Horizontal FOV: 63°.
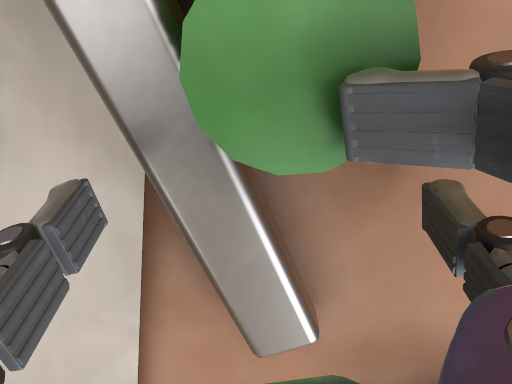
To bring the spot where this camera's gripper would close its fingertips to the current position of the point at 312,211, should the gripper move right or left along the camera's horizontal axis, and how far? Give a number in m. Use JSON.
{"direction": "right", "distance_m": 0.027}

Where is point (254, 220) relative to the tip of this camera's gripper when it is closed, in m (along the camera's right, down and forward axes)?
(0.000, 0.016, 0.021)

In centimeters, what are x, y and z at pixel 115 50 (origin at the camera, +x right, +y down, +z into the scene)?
(-4.5, -4.5, 13.4)

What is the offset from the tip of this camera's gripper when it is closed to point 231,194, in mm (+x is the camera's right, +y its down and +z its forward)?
(-8, 6, 14)

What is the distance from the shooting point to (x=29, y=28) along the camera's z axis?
899 millimetres

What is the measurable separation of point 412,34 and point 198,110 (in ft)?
0.18

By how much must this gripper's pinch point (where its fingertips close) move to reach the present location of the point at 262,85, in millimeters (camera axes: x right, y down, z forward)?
(3, -22, -41)

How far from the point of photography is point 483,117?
0.278ft

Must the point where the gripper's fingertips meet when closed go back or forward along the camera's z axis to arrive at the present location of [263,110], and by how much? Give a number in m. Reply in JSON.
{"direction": "back", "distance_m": 0.038}

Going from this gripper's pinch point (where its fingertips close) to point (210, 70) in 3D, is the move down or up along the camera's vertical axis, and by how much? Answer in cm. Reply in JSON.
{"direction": "up", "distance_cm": 2.5}

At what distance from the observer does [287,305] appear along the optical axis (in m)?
0.19

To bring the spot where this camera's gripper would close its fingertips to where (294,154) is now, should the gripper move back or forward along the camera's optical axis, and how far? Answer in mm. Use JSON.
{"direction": "back", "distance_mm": 31}

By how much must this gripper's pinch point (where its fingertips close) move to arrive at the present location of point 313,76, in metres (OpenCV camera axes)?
(0.015, -0.024, -0.042)

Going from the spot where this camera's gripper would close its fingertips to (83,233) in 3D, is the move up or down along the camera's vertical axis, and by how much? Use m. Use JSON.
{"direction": "down", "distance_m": 0.019}

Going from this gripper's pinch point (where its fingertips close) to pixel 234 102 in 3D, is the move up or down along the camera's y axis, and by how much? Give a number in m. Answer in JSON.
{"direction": "up", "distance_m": 0.018}

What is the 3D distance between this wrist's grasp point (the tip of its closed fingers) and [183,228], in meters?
0.04

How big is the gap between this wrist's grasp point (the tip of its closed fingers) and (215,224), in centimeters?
3.1

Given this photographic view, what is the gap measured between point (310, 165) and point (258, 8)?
0.141 feet

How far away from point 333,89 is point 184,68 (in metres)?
0.04

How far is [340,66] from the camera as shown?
104 millimetres
